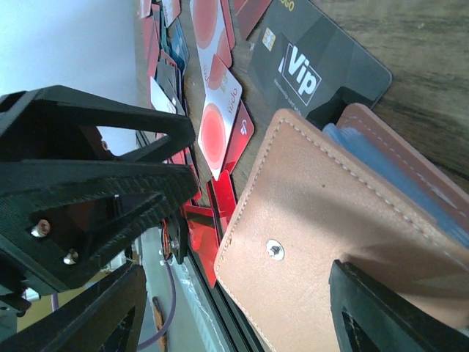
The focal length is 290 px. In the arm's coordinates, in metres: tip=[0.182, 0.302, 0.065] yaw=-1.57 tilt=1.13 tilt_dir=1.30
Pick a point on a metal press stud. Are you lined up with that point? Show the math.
Metal press stud: at (275, 251)
Going straight down, the gripper lands at: (301, 262)
Error right in the image ≈ -0.013 m
Error up in the image ≈ 0.000 m
Image right, in the arm's axes = (cos(yaw), sin(yaw)) = (cos(-1.57), sin(-1.57)) = (0.001, -1.000)
Image up, in the arm's axes = (-sin(yaw), cos(yaw)) = (1.000, 0.001)
Move = error right × image right + error up × image up = -0.013 × (0.001, -1.000) + 0.000 × (1.000, 0.001) = (0.000, 0.013) m
Target = tip + move = (0.182, 0.302) + (0.000, 0.013) = (0.182, 0.315) m
Length of the move = √(0.000² + 0.013²) = 0.013 m
Lined up (within 0.02 m)? 0.013 < 0.02, so yes
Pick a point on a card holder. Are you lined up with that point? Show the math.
Card holder: at (313, 208)
Going straight down, the gripper lands at: (301, 262)
Error right in the image ≈ 0.005 m
Error up in the image ≈ 0.023 m
Image right, in the arm's axes = (cos(yaw), sin(yaw)) = (cos(-1.57), sin(-1.57)) = (0.001, -1.000)
Image up, in the arm's axes = (-sin(yaw), cos(yaw)) = (1.000, 0.001)
Move = error right × image right + error up × image up = 0.005 × (0.001, -1.000) + 0.023 × (1.000, 0.001) = (0.023, -0.005) m
Target = tip + move = (0.182, 0.302) + (0.023, -0.005) = (0.205, 0.297) m
Length of the move = √(0.023² + (-0.005)²) = 0.024 m
Lined up (within 0.02 m)? 0.024 ≥ 0.02, so no
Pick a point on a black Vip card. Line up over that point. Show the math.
Black Vip card: at (308, 67)
Going straight down, the gripper lands at: (301, 262)
Error right in the image ≈ -0.031 m, ignoring height (the point only appears right of the landing spot because of the viewpoint)
Error up in the image ≈ 0.076 m
Image right, in the arm's axes = (cos(yaw), sin(yaw)) = (cos(-1.57), sin(-1.57)) = (0.001, -1.000)
Image up, in the arm's axes = (-sin(yaw), cos(yaw)) = (1.000, 0.001)
Move = error right × image right + error up × image up = -0.031 × (0.001, -1.000) + 0.076 × (1.000, 0.001) = (0.076, 0.031) m
Target = tip + move = (0.182, 0.302) + (0.076, 0.031) = (0.258, 0.333) m
Length of the move = √(0.076² + 0.031²) = 0.082 m
Lined up already (within 0.02 m)? 0.082 ≥ 0.02, so no
